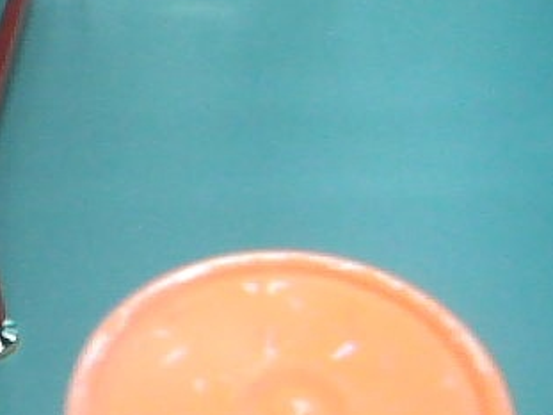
[request] Along the viewing direction, how far away is the orange-lidded can near (x=292, y=410)?
[A] 0.10 m [B] 0.07 m
[reply] A
[request] the depth at point (x=239, y=105)?
[A] 1.33 m [B] 1.98 m
[reply] B
[request] Check: point (x=27, y=134) nearer than 1 m to camera?
[A] No [B] Yes
[reply] A
[request] dist point (x=144, y=13) to the orange-lidded can near (x=292, y=410)?
[A] 2.24 m [B] 1.45 m
[reply] A
[request] camera to point (x=47, y=168) distance pls
[A] 2.81 m [B] 1.79 m [C] 4.41 m
[reply] B
[request] Looking at this photo, is point (x=308, y=198) or point (x=144, y=13) farther from where the picture was taken?
[A] point (x=308, y=198) [B] point (x=144, y=13)
[reply] B
[request] Distance of point (x=418, y=196) from the lens?
[A] 1.79 m [B] 3.01 m
[reply] A
